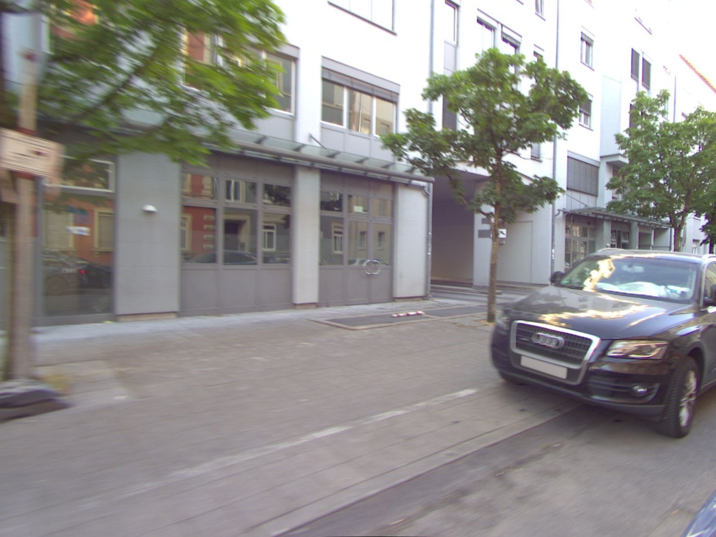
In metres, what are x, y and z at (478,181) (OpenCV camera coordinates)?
(4.67, -3.22, 16.95)

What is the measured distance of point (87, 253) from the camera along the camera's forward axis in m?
10.3

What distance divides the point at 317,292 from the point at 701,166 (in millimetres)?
15947

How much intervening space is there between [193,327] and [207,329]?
13.8 inches

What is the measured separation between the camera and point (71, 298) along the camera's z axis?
32.6 feet

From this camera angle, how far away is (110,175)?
8589mm

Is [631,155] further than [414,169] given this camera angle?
Yes

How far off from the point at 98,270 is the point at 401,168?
7.57 meters

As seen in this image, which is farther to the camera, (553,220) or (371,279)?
(553,220)

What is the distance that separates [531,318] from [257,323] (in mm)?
5615

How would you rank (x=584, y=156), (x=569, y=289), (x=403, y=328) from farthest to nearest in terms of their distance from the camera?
(x=584, y=156) > (x=403, y=328) > (x=569, y=289)

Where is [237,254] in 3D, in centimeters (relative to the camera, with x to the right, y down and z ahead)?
(-271, -30, 1016)

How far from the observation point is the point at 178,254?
9.24 meters

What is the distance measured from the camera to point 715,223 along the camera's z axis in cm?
1911

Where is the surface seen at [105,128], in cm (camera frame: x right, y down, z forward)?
(-274, -146, 495)

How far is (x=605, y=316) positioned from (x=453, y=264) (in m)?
19.4

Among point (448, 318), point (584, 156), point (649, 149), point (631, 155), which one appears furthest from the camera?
point (584, 156)

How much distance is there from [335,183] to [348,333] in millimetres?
5193

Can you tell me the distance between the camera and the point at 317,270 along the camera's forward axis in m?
11.3

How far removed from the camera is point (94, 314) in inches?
334

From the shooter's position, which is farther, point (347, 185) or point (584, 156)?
point (584, 156)

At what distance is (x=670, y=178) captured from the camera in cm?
1688

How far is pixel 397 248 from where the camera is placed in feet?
42.7
